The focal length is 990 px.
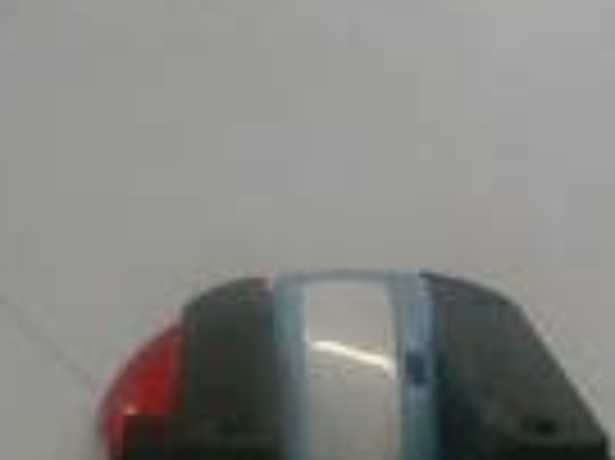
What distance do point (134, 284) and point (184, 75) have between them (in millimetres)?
110

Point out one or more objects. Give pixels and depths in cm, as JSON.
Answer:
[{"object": "small blue-and-white stamp", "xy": [348, 398], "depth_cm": 8.7}]

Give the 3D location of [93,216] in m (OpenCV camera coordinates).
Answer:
(-0.067, -0.004, 0.305)

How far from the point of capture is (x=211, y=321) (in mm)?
93

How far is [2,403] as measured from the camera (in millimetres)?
248

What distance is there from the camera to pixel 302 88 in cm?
35.4

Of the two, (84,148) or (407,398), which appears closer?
(407,398)

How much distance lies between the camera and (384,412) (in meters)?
0.086

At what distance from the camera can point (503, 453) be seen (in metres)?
0.072

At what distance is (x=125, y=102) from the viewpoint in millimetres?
353

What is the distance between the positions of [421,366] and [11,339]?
7.86 inches

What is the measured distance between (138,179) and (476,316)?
0.775 feet

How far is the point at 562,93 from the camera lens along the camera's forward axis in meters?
0.342

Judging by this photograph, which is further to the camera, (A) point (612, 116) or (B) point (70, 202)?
(A) point (612, 116)

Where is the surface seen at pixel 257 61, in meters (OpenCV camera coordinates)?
(-0.019, -0.061, 0.368)

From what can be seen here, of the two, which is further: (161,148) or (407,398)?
(161,148)

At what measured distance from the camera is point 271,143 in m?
0.330
